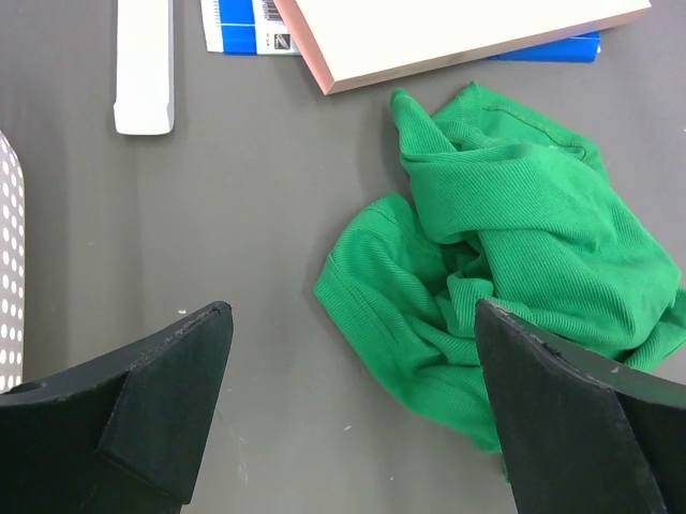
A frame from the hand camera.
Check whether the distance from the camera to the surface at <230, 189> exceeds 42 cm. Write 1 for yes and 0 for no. 0
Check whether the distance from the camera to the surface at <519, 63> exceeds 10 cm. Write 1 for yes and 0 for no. 1
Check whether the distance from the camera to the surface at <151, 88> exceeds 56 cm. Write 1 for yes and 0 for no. 0
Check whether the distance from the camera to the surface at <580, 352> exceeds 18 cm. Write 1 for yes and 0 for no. 0
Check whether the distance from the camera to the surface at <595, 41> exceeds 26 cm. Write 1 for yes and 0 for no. 1
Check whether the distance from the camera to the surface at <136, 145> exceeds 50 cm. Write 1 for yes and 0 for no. 0
